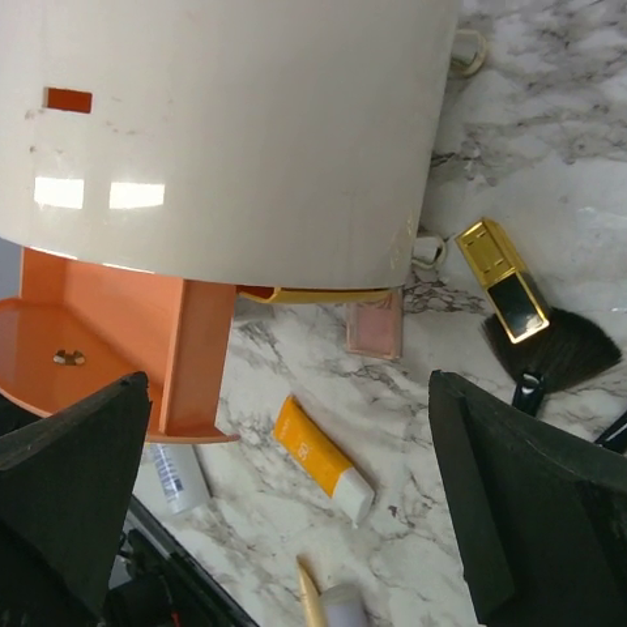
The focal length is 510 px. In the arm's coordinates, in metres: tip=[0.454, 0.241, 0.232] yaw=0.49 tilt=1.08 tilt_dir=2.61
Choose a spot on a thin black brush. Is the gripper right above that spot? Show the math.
Thin black brush: pixel (572, 352)
Going straight down, the gripper lands at: (549, 342)
Gap right in the image ≈ 0.012 m
Gap up in the image ≈ -0.004 m
Image right, in the arm's axes = (cos(yaw), sin(yaw)) = (cos(0.49), sin(0.49)) = (0.882, 0.471)
Image up, in the arm's axes = (-sin(yaw), cos(yaw)) = (-0.471, 0.882)
Move = gap right × image right + gap up × image up = 0.012 × (0.882, 0.471) + (-0.004) × (-0.471, 0.882) = (0.012, 0.002) m
Goal = tip + move = (0.454, 0.241) + (0.012, 0.002) = (0.466, 0.243) m
Length of the move = √(0.012² + 0.002²) = 0.012 m
Lined up (within 0.02 m)? 0.012 < 0.02, so yes
